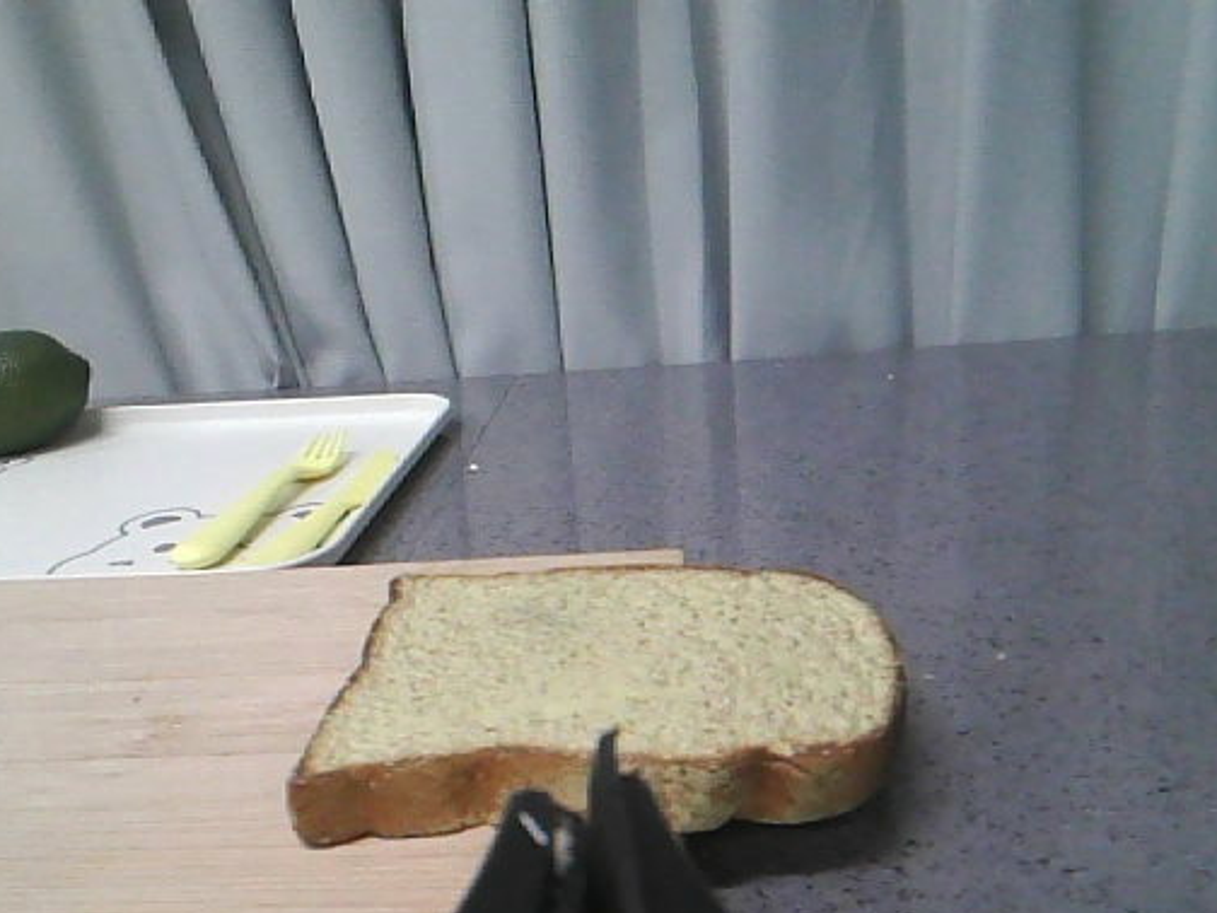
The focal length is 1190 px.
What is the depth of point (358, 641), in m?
0.374
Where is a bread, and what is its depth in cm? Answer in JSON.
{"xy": [752, 687], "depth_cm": 28.6}
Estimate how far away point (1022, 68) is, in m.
0.662
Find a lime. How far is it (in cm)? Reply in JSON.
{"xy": [13, 387], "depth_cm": 64.8}
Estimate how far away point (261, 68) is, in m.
0.721
